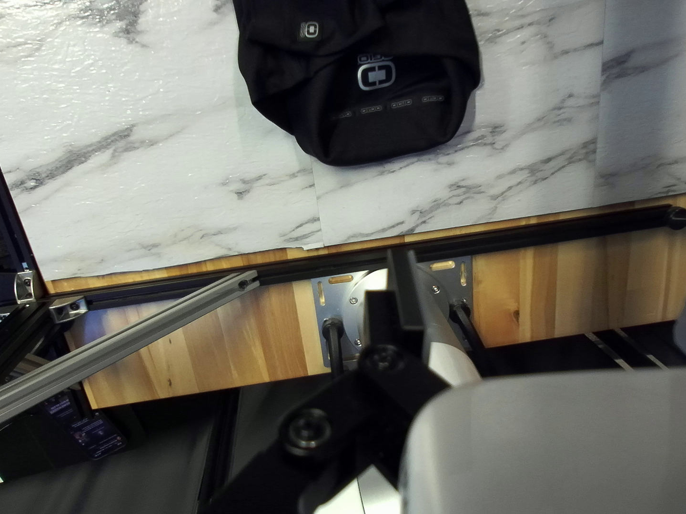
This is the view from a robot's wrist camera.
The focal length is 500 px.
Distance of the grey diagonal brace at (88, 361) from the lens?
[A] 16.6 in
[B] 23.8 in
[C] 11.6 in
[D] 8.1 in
[A] 16.6 in
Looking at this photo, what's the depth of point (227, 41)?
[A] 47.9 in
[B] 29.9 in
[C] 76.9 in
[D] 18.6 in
[D] 18.6 in
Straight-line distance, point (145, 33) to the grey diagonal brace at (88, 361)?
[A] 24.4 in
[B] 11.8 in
[B] 11.8 in
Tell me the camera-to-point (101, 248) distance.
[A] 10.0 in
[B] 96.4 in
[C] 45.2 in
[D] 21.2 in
[D] 21.2 in
